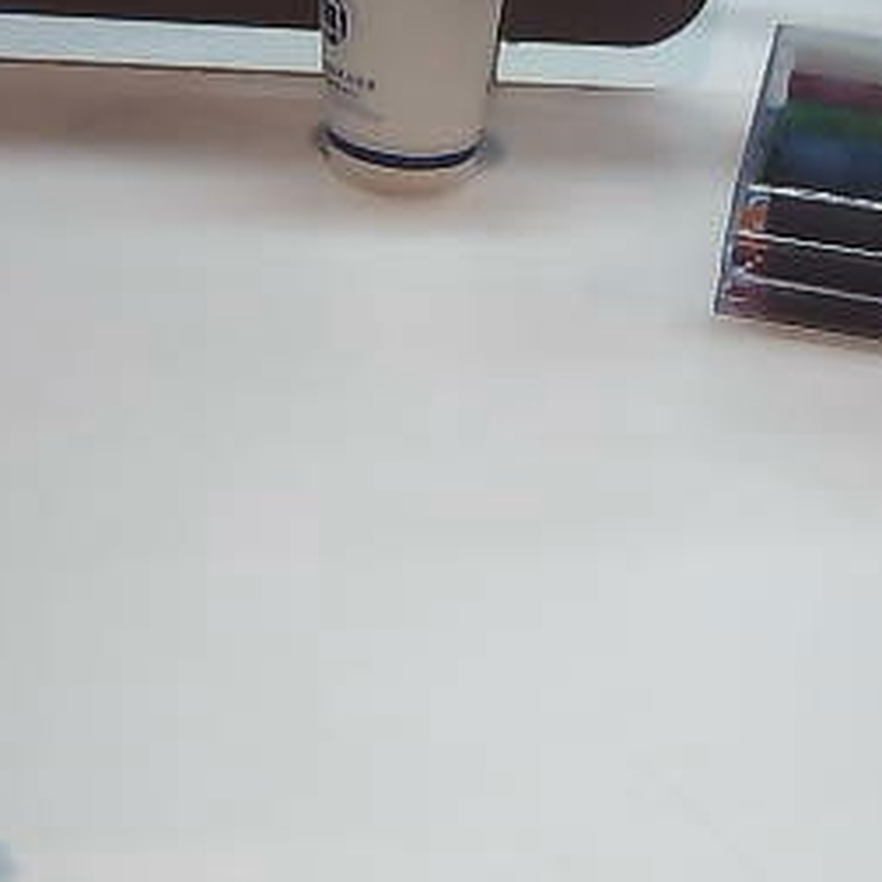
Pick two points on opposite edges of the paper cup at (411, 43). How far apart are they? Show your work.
Physical size ≈ 6.0 cm
Opposite edges: (323, 43), (495, 43)
Apparent size = 495 - 323 = 172 px
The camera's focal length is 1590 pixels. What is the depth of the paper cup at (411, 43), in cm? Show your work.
Distance from the camera = focal length · physical size / apparent size = 1590 · 6.0 / 172 = 55.5 cm
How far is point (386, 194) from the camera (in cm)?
57.8
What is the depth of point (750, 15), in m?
0.844
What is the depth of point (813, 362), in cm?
50.0
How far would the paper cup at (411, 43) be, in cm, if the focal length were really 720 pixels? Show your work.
Distance from the camera = focal length · physical size / apparent size = 720 · 6.0 / 172 = 25.1 cm
